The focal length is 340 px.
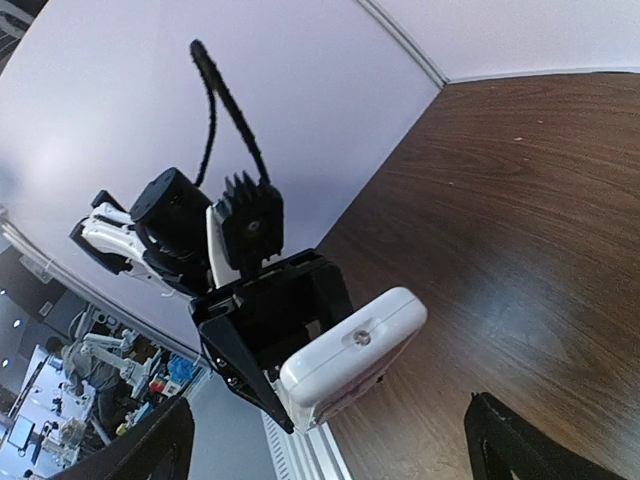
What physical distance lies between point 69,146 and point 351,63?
0.717 meters

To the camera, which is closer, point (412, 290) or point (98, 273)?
point (412, 290)

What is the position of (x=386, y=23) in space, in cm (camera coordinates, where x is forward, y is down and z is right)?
(75.3, -55.9, 16.1)

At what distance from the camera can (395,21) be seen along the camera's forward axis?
748 mm

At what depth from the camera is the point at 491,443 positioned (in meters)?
0.075

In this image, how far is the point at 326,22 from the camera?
71.9 cm

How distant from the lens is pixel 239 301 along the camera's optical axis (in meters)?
0.202

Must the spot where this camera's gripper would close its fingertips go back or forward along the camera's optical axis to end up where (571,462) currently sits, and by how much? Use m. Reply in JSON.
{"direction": "back", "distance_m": 0.045}

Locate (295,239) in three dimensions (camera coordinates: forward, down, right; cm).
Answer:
(85.2, 0.4, -7.4)

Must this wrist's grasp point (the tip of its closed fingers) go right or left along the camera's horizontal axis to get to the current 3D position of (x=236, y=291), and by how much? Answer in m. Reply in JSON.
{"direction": "left", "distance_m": 0.058}

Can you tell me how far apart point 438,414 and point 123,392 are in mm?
3666

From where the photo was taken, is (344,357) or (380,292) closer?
(344,357)

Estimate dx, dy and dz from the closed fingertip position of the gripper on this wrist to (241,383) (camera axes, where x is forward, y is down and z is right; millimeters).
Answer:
(103, 37, -54)

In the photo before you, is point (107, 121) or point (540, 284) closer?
point (540, 284)

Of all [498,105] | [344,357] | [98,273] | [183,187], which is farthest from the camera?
[98,273]

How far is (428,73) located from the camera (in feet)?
2.685

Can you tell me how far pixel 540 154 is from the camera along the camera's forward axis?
1.362 ft

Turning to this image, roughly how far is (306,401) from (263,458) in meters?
0.530

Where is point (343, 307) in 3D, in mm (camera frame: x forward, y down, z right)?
(201, 42, 11)

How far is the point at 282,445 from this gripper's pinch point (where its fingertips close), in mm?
478

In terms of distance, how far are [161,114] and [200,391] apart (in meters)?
0.723

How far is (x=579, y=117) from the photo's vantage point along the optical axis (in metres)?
0.381

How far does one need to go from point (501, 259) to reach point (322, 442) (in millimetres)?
349

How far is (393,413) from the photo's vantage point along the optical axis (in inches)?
14.68

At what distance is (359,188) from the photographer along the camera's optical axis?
34.07 inches

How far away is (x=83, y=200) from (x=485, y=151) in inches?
33.97

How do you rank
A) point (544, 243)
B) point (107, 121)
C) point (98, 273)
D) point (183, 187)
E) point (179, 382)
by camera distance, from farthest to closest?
1. point (179, 382)
2. point (98, 273)
3. point (107, 121)
4. point (544, 243)
5. point (183, 187)
